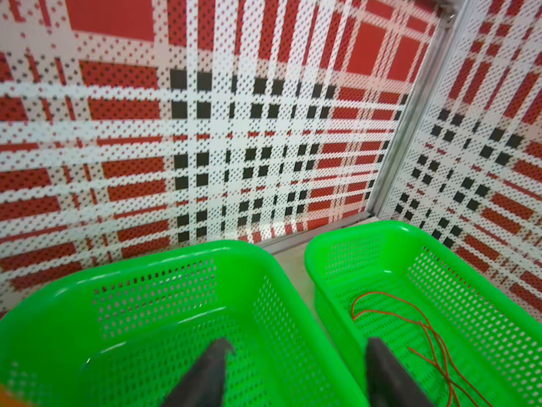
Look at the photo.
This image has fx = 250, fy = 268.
Operator: Fingertips to the green basket seen at (527, 373), what's the distance?
Options: 22 centimetres | 43 centimetres
Robot: 43 centimetres
